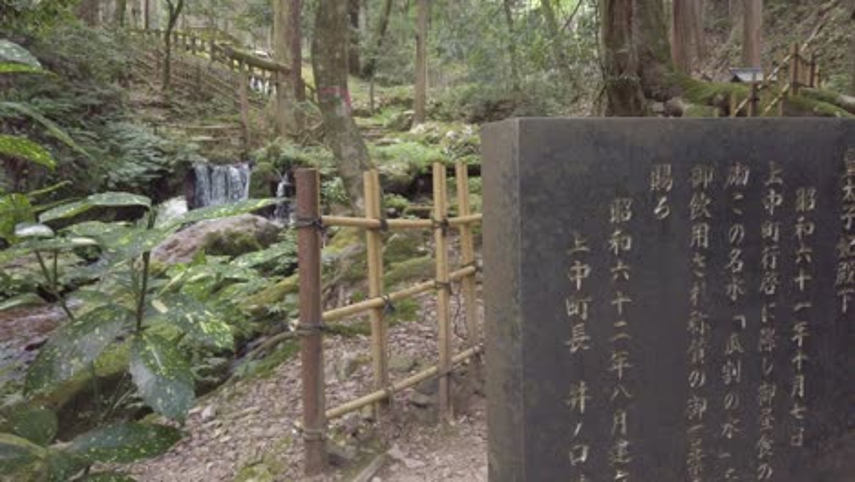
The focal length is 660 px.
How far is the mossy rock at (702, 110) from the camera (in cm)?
672.5
